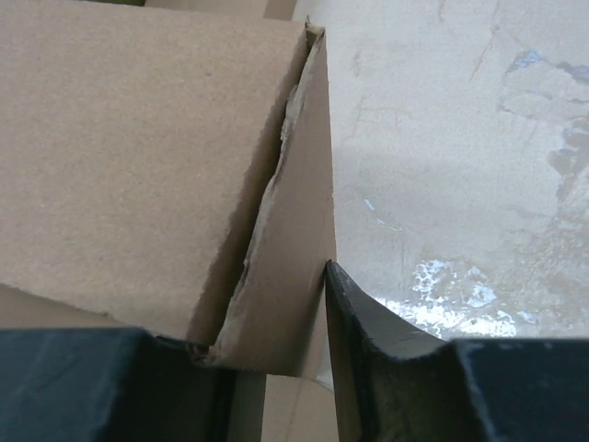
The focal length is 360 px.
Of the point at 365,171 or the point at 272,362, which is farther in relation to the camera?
the point at 365,171

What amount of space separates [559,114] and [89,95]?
0.921 ft

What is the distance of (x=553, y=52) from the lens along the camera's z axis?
0.258 metres

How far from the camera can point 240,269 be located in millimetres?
64

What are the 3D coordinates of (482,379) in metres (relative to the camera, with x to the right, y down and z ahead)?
(0.016, 0.013, 0.031)

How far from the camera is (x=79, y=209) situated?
0.202 ft

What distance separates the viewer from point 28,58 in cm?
7.8

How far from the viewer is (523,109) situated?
0.247 meters

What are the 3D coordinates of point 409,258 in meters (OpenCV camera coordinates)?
(0.068, 0.020, 0.227)

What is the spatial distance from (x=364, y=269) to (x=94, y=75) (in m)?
0.186

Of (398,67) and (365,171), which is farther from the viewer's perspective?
(398,67)

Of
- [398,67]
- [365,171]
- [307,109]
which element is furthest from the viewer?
[398,67]

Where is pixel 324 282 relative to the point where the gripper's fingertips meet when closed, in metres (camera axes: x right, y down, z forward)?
(0.011, 0.005, 0.002)

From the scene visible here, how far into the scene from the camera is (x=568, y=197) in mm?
225

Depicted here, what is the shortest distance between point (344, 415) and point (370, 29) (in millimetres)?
289

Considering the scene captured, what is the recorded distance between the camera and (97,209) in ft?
0.201

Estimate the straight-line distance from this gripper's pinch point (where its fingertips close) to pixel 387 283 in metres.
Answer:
0.095

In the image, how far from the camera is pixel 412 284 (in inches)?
8.74

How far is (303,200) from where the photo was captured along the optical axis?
0.090 meters

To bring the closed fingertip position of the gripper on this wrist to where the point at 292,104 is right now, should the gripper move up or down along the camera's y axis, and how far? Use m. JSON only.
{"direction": "up", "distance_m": 0.042}

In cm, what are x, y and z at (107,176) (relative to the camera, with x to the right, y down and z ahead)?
(-3.5, -0.9, 6.4)

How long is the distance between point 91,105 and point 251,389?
70mm

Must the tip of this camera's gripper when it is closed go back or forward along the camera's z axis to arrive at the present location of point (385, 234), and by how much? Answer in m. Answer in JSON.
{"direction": "forward", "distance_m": 0.085}

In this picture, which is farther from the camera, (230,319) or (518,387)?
(230,319)

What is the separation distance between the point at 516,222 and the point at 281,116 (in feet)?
0.685

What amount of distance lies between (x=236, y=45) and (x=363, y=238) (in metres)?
0.177

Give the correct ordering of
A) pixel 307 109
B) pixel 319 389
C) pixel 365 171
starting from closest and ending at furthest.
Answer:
pixel 307 109 → pixel 319 389 → pixel 365 171
